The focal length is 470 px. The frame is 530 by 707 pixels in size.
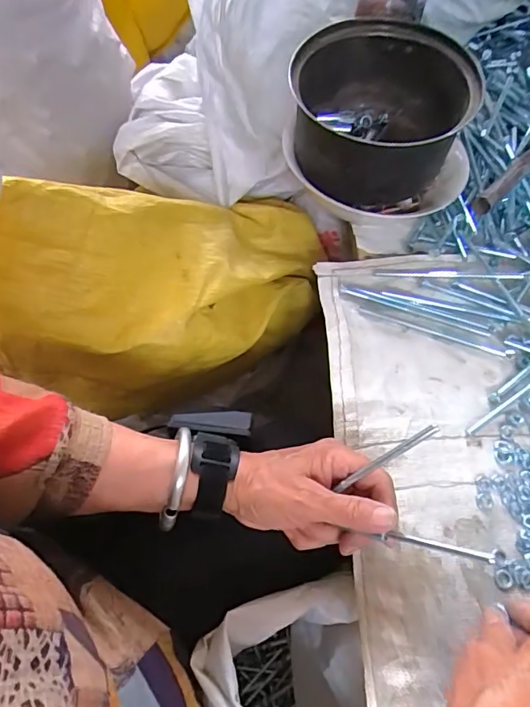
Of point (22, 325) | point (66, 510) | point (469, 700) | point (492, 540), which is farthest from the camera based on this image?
point (22, 325)

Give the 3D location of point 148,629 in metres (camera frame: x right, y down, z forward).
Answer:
(-0.087, 0.205, 0.350)

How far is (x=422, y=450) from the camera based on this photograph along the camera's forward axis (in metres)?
0.384

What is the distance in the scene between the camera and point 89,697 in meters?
0.219

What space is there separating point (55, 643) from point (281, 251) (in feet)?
1.475

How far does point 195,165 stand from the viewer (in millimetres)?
574

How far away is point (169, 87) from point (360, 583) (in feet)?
1.865

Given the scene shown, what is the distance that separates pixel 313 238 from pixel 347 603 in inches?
16.27

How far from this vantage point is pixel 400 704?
32.0 centimetres

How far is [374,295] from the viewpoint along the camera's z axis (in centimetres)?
47.7

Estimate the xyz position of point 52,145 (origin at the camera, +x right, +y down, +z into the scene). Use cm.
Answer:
(-21.7, -21.2, 48.1)

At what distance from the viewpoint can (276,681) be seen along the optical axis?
68.2 cm

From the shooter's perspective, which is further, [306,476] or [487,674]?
[306,476]

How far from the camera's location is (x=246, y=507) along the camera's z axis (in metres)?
0.342

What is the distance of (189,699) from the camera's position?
0.344 meters

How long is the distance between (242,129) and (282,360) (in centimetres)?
28.6

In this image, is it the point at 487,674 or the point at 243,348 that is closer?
the point at 487,674

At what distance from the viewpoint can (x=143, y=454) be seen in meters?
0.338

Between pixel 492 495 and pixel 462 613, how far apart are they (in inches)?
3.66

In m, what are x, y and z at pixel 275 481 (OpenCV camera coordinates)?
(0.008, 0.092, 0.338)

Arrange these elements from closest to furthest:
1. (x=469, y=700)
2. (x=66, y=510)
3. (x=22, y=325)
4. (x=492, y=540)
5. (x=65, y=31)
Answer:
(x=469, y=700), (x=66, y=510), (x=492, y=540), (x=22, y=325), (x=65, y=31)

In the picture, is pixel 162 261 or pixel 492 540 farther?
pixel 162 261

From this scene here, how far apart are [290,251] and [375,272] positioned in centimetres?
12.1
